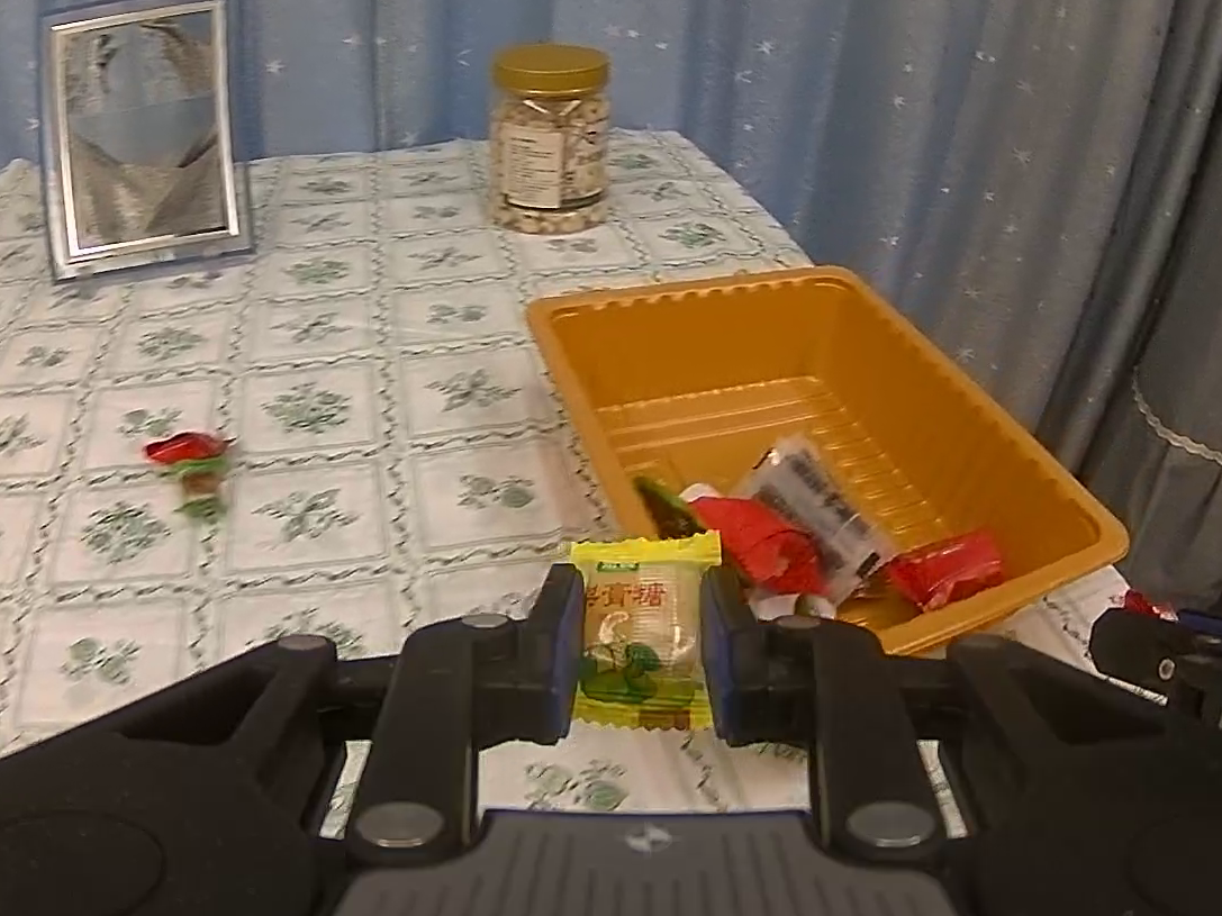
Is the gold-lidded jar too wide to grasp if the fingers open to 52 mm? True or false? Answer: true
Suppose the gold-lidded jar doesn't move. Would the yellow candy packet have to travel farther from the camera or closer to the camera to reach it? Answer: farther
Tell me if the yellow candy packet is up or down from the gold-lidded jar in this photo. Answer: down
